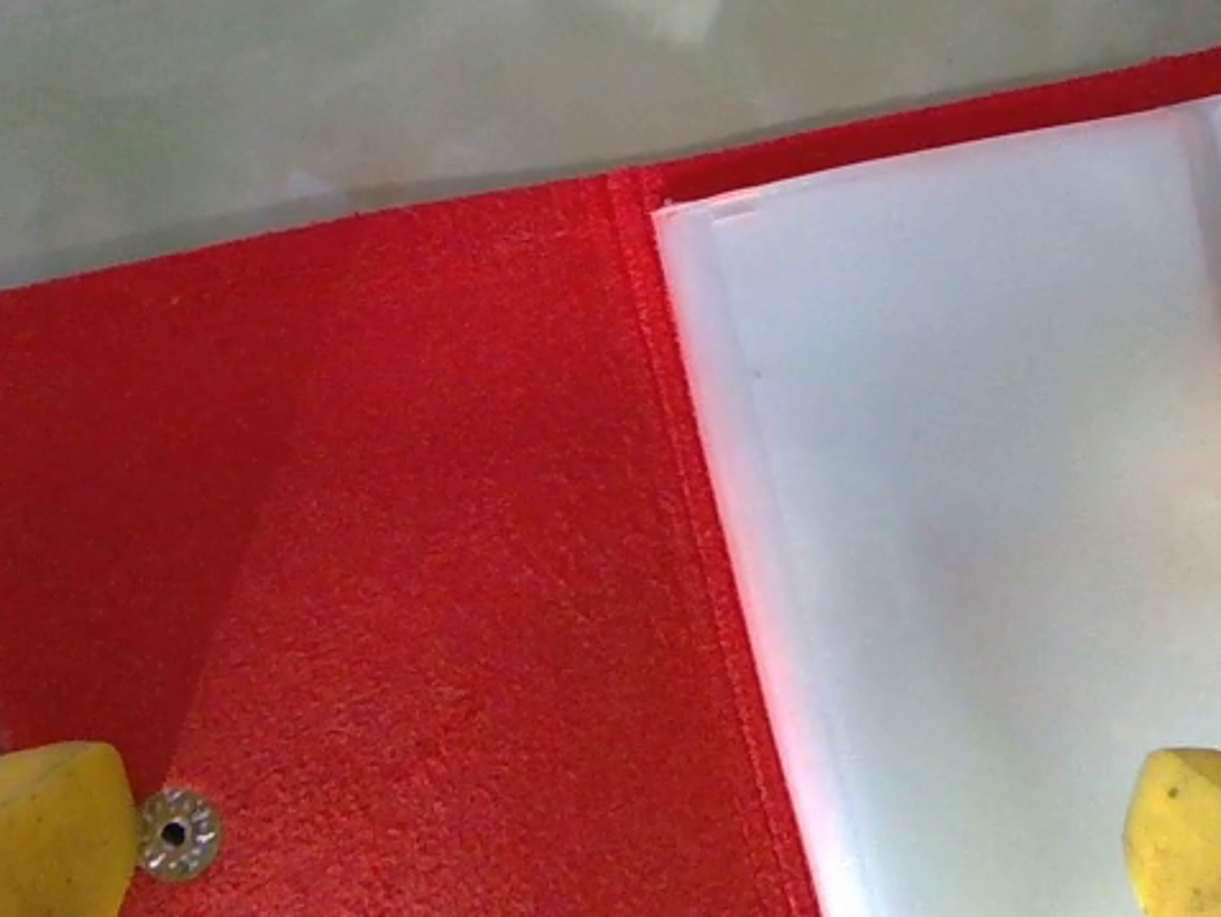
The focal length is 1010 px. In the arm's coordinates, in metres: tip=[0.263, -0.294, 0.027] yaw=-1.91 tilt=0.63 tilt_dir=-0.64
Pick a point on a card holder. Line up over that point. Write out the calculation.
Card holder: at (438, 578)
Where the gripper would land: (604, 712)
Offset right in the picture ~ -0.018 m
Offset up in the picture ~ 0.014 m
Picture right, in the arm's axes = (cos(yaw), sin(yaw)) = (cos(-1.91), sin(-1.91)) = (-0.333, -0.943)
Picture up, in the arm's axes = (-sin(yaw), cos(yaw)) = (0.943, -0.333)
Move = offset right * picture right + offset up * picture up = -0.018 * (-0.333, -0.943) + 0.014 * (0.943, -0.333) = (0.019, 0.012) m
Target = tip + move = (0.263, -0.294) + (0.019, 0.012) = (0.282, -0.282) m
Length of the move = sqrt(0.019**2 + 0.012**2) = 0.022 m
Already lined up (within 0.02 m)? 0.022 >= 0.02, so no
